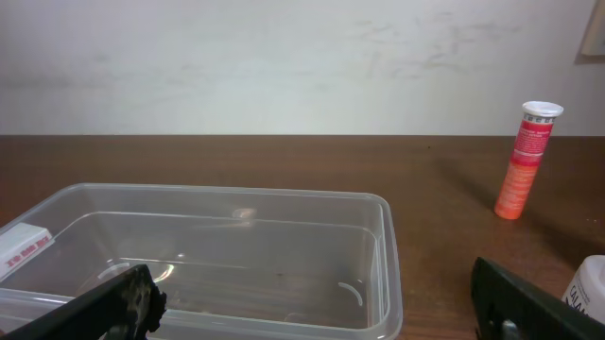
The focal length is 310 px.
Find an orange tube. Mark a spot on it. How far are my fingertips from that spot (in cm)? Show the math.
Where the fingertips would meet: at (299, 281), depth ≈ 9.5 cm
Orange tube: at (541, 112), depth ≈ 30.1 cm
Forward = object depth − fingertip depth = 30.1 − 9.5 = 20.6 cm
Right of the fingertips ≈ 24.0 cm
Down from the fingertips ≈ -9.1 cm
Total distance = √(forward² + right² + down²) = √(20.6² + 24.0² + (-9.1)²) = 32.9 cm
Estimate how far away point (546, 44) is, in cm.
48.8
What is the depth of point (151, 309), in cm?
8.6
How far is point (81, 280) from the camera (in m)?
0.322
